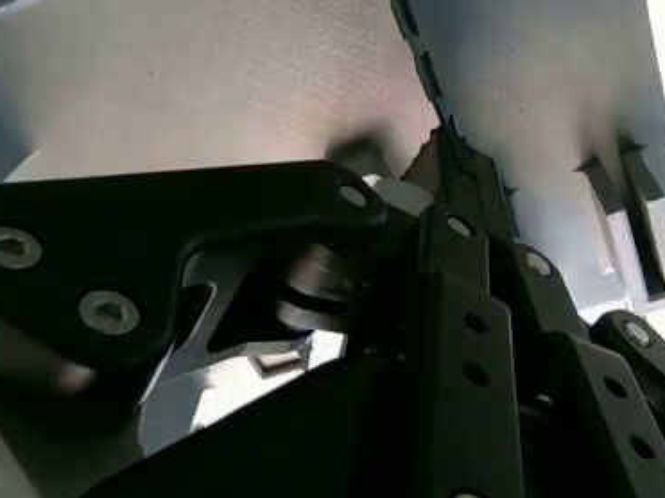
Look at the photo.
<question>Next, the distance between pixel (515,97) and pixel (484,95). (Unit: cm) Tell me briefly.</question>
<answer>0.8cm or so.</answer>
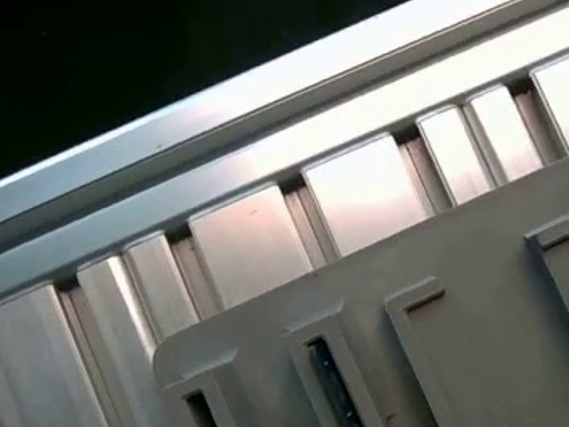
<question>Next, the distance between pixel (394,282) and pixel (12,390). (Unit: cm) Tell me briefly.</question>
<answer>12.6cm or so.</answer>
